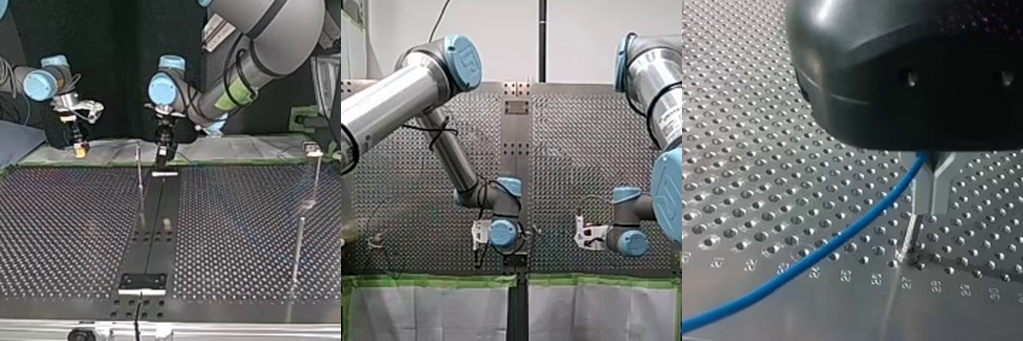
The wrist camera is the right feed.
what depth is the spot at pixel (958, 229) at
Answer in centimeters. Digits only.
32.5
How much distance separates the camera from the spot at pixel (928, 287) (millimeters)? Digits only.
278
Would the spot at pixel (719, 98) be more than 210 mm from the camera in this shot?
yes
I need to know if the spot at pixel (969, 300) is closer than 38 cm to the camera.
yes
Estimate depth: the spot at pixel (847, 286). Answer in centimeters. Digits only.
27.3
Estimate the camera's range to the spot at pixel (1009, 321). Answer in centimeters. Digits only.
26.2
